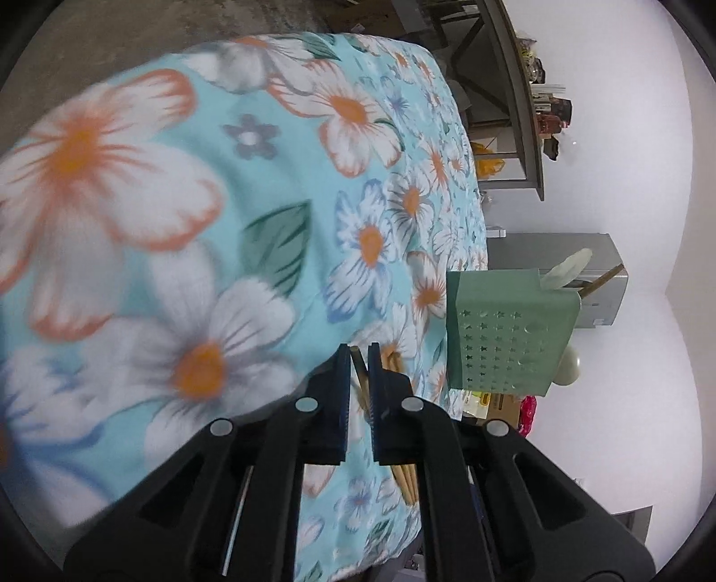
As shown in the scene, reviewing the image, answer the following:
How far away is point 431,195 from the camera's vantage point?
0.576ft

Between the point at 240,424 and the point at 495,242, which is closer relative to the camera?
the point at 240,424

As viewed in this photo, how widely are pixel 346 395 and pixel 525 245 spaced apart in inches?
95.70

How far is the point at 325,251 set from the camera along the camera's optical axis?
93 millimetres

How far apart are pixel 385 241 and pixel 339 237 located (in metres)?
0.04

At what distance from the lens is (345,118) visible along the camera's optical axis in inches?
3.93

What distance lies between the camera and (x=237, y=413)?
0.07 meters

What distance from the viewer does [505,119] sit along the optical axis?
4.577 ft

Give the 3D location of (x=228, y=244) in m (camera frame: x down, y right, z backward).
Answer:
(-0.010, -0.033, -0.063)

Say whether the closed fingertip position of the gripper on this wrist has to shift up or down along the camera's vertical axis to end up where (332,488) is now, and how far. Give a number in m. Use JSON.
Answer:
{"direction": "down", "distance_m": 0.064}

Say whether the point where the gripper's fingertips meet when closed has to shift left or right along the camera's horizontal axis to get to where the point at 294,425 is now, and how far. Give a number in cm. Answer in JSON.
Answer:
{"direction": "left", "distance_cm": 1.7}

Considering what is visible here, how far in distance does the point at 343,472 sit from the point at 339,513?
1.21 inches

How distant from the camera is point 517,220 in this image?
2126 mm

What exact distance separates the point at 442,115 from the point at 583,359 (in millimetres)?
2443

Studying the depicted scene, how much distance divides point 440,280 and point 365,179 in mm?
109

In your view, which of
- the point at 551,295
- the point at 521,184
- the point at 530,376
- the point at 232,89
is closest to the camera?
the point at 232,89

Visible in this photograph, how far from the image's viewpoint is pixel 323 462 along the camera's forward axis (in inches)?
2.56

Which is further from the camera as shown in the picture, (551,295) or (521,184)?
(521,184)

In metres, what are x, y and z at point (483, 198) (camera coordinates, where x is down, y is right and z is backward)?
(-0.694, 0.998, -1.975)

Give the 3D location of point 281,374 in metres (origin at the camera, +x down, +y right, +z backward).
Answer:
(0.028, -0.025, -0.081)

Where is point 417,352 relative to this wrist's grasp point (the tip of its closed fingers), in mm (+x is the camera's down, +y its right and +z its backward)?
(12, 41, -56)

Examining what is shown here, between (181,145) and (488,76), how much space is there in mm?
2007

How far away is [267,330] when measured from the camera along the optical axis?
0.07 metres

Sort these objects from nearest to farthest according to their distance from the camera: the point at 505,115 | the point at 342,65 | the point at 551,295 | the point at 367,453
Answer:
the point at 342,65 → the point at 367,453 → the point at 551,295 → the point at 505,115

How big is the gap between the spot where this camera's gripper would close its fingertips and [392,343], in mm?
27

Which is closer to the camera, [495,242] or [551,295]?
[551,295]

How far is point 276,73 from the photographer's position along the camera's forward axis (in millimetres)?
76
